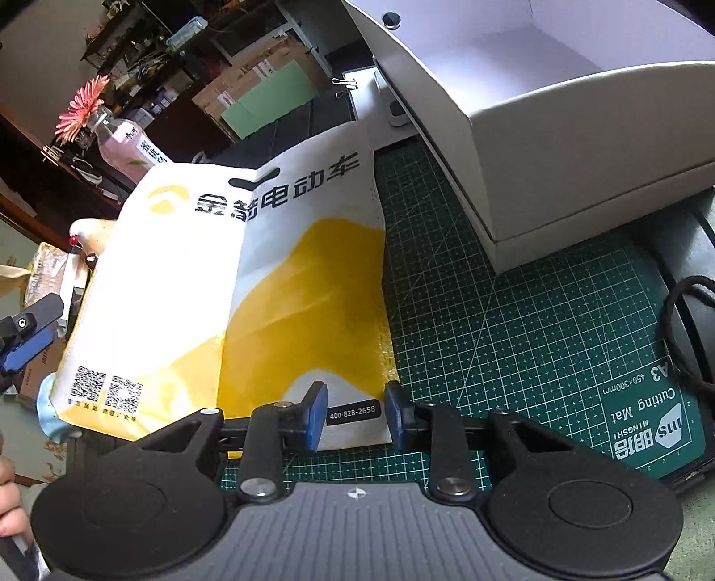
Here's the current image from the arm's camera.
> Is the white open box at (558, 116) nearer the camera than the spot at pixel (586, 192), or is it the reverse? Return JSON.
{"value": "white open box at (558, 116)"}
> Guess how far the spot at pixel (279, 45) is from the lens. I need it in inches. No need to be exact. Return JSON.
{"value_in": 47}
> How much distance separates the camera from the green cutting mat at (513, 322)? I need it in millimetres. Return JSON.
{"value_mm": 168}
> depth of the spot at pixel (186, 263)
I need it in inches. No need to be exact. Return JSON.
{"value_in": 11}
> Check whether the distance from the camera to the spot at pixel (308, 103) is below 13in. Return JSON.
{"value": false}
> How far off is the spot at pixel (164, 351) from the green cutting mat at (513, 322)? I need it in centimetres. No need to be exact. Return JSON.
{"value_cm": 25}
